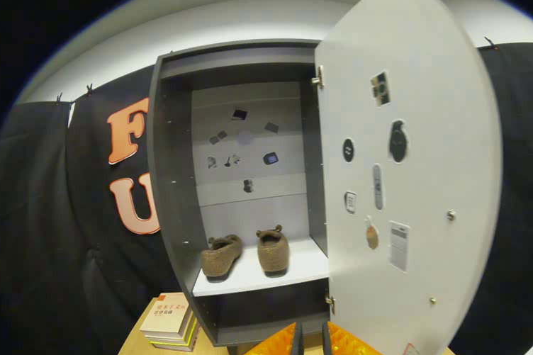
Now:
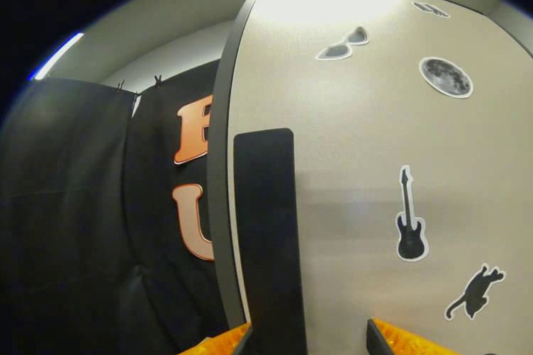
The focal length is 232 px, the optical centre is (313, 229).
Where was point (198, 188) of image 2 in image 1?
[129, 181]
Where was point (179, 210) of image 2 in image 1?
[117, 199]
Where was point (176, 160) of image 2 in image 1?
[110, 161]
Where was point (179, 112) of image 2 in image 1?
[109, 119]
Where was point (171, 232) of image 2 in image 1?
[112, 218]
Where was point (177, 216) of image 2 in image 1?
[116, 205]
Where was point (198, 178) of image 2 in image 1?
[130, 174]
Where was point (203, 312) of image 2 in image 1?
[146, 280]
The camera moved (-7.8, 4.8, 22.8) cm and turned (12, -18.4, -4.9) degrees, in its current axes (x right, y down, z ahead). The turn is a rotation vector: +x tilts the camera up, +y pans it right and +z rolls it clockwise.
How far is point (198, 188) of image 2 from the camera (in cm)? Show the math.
Match in image 1: (129, 181)
Lens distortion: too large to triangulate
Depth ≈ 69.4 cm
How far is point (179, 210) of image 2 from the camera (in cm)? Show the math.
Match in image 1: (117, 199)
Lens distortion: too large to triangulate
Depth ≈ 71.6 cm
